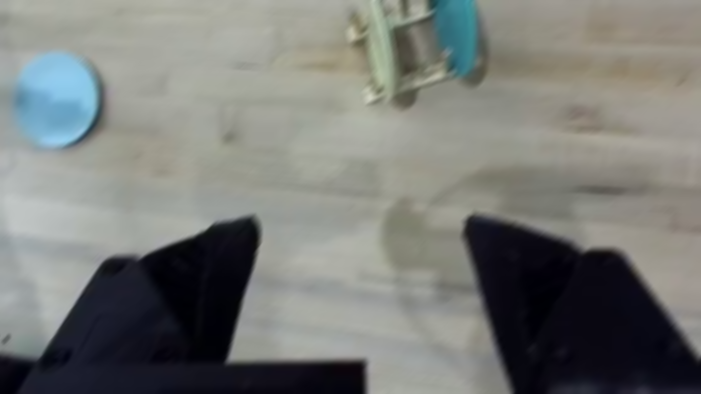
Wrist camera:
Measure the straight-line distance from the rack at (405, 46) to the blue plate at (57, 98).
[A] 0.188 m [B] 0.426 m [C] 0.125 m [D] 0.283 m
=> B
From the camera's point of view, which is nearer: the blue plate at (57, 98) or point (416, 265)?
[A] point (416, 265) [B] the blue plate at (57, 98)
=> A
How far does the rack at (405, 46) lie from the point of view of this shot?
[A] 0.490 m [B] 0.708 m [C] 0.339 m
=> A
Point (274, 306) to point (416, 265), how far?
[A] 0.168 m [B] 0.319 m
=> A
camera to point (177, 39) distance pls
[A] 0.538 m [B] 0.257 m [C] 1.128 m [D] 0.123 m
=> A
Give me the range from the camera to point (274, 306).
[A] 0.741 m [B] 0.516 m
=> B
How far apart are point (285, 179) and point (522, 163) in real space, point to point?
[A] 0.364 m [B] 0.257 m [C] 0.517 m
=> B
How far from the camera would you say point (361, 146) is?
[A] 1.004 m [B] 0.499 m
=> B
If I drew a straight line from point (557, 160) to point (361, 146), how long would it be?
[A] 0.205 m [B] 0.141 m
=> A
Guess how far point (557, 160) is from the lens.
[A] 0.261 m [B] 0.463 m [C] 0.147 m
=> B
